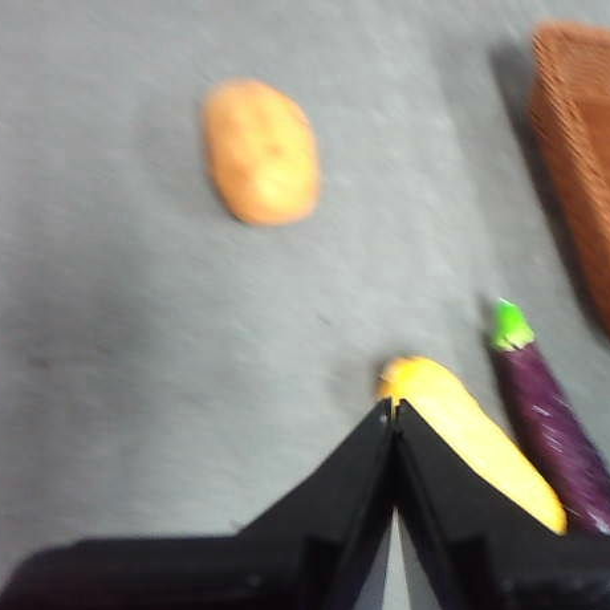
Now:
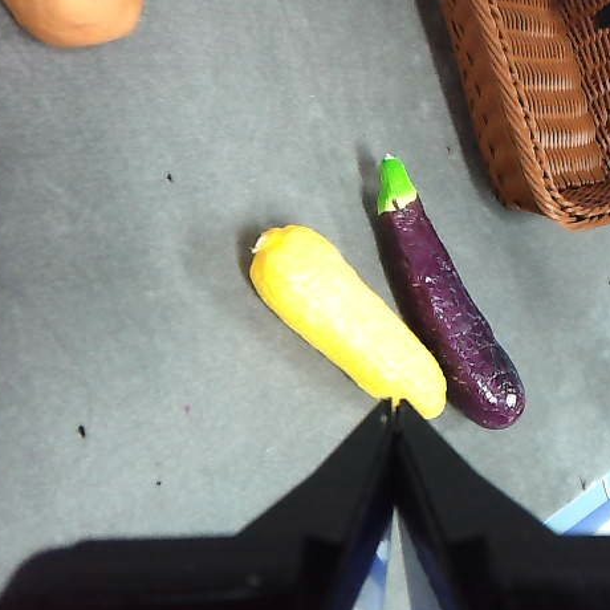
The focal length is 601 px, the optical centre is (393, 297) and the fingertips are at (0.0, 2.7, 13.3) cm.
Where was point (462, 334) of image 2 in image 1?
[577, 466]
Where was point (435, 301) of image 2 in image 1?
[551, 433]
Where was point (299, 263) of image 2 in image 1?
[422, 390]
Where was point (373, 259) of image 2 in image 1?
[492, 392]
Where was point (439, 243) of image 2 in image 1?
[554, 380]
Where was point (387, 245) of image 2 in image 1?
[505, 381]
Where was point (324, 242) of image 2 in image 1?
[446, 373]
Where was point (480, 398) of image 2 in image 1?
[596, 530]
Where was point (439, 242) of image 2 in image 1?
[554, 379]
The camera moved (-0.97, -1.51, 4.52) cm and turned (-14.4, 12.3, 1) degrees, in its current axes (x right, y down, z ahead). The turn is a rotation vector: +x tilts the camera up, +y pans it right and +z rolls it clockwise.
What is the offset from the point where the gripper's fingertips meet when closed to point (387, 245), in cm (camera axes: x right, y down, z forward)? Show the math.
In image 1: (505, 381)
Lens distortion: small
Without the rotation = (505, 381) rotated by (14.4, -12.3, -1) degrees = (374, 228)
Parallax in y = 228 - 245 = -17 px
Pixels from centre = 228 - 297 = -69 px
Depth = (focal length · move down - pixels from centre · move ahead) / parallax = (601 · (-1.51) - (-69) · 4.52) / (-17) = (-907.51 - (-311.88)) / (-17) = -595.63 / (-17) = 35.0 cm
Right of the camera = (x - centre x) · depth / focal length = (387 - 393) · 35.0 / 601 = -0.3 cm
Down from the camera = (y - centre y) · depth / focal length = (245 - 297) · 35.0 / 601 = -3.0 cm
From the fingertips = (right, down, depth) - fingertips = (-0.3, -3.0, 35.0) - (0.0, 2.7, 13.3) = (-0.3, -5.7, 21.7) cm
Between the fingers? no
